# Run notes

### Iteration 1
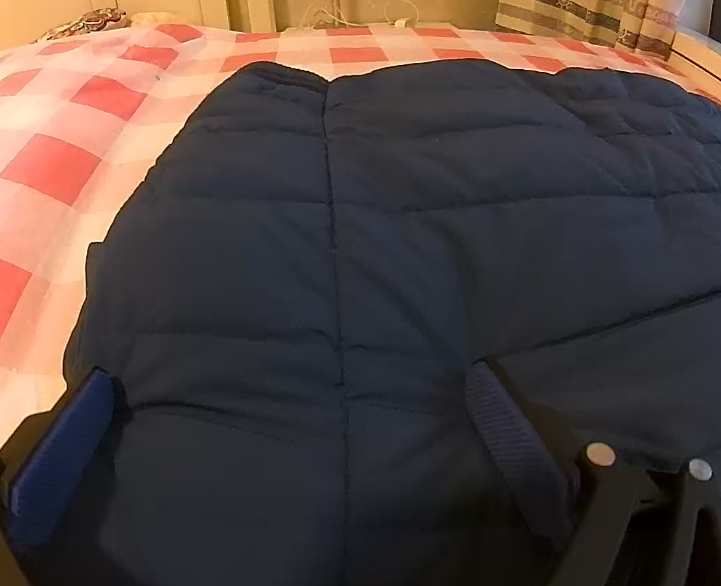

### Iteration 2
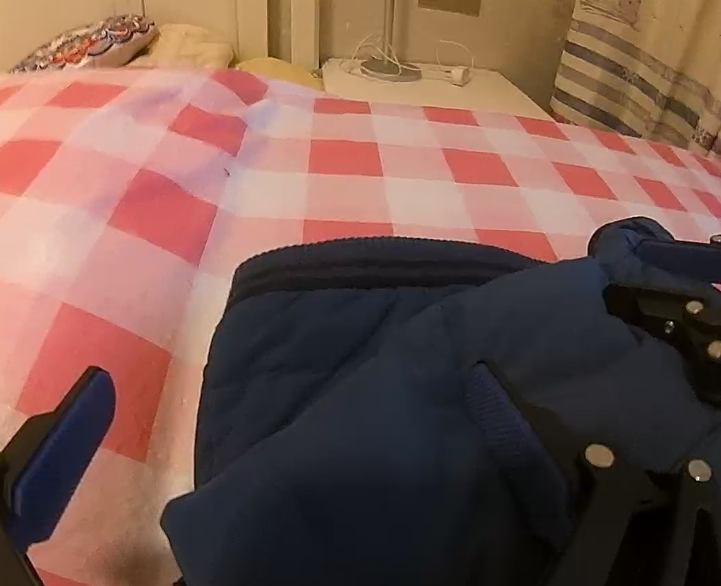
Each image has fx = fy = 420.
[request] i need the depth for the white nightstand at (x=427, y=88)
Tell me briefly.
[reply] Roughly 87.1 centimetres from the viewpoint.
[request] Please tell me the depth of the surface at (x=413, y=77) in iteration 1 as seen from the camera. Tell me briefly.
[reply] It's about 21.2 centimetres away.
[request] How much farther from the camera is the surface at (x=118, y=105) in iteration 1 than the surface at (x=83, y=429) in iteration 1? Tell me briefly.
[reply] My estimate is 20.2 centimetres.
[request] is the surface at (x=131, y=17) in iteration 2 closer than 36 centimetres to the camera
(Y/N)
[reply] N
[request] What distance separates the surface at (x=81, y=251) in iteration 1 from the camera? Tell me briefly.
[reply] Maybe 18.3 centimetres.
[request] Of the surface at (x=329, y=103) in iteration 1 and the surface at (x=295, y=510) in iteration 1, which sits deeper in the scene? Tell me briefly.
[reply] The surface at (x=329, y=103) in iteration 1, I'd say.
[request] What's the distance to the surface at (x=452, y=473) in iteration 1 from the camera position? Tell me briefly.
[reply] Somewhere near 9.6 centimetres.
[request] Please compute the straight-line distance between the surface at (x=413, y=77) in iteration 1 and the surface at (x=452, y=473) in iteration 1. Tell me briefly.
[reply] I'd say 19.9 centimetres.
